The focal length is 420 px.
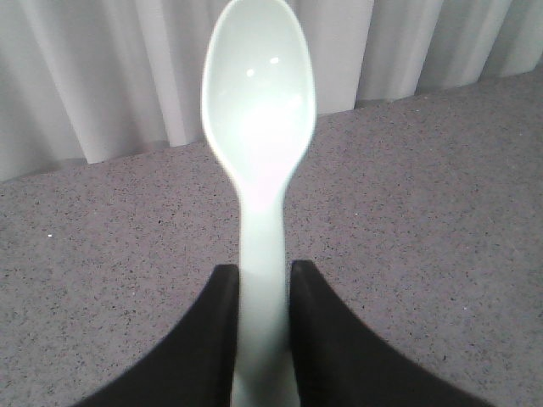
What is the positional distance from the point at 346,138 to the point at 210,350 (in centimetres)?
61.1

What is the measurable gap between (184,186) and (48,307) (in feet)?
0.74

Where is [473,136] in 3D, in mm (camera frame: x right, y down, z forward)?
(328, -77, 657)

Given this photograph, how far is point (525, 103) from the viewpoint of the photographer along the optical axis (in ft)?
2.32

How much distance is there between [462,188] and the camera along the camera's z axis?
0.59 metres

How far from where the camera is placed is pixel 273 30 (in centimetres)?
17.7

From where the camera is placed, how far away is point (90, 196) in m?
0.59

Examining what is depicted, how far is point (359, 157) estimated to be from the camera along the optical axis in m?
0.63

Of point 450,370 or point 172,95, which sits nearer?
point 450,370

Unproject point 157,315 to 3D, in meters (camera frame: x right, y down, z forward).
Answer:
(-0.115, 0.144, 0.471)

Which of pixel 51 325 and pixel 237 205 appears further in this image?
pixel 237 205

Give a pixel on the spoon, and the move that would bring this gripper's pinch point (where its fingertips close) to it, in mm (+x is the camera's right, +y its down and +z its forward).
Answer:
(259, 127), offset (-1, -52, 37)

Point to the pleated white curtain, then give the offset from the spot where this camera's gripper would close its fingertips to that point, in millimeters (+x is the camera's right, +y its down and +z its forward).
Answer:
(77, 76), offset (-235, -171, 424)

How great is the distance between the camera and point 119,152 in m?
0.66

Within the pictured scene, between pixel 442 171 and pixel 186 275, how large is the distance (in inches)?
15.18

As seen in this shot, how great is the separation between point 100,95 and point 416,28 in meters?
0.47

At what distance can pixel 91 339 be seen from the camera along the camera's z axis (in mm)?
454

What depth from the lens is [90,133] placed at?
23.95 inches

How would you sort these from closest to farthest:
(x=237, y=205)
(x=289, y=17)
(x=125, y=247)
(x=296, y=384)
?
1. (x=296, y=384)
2. (x=289, y=17)
3. (x=125, y=247)
4. (x=237, y=205)
